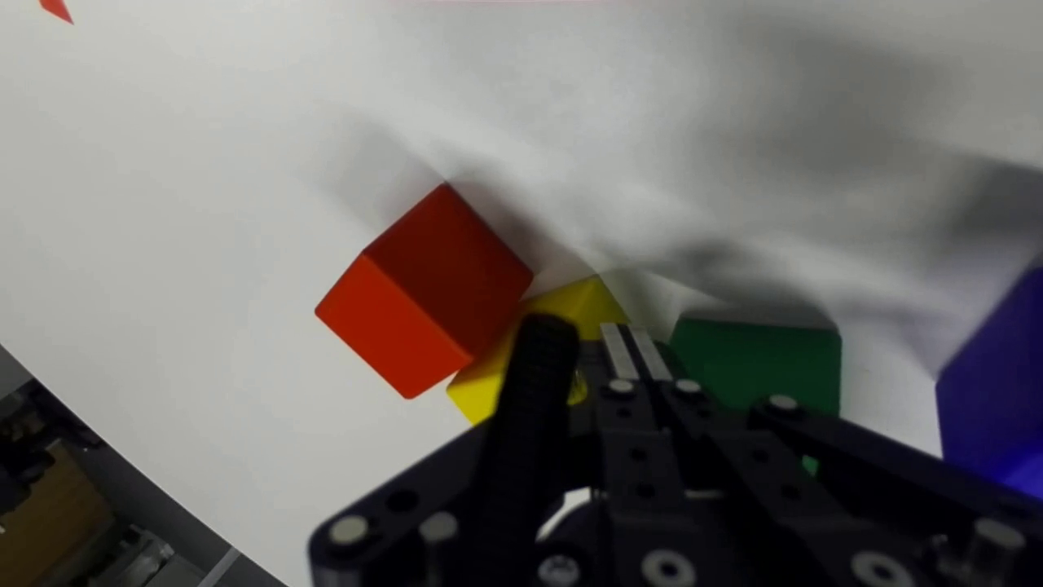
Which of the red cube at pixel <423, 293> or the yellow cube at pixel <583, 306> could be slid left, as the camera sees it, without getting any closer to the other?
the red cube
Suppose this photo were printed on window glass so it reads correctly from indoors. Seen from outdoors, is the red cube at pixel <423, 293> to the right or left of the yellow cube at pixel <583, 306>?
right
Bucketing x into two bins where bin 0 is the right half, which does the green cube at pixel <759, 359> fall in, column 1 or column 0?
column 0
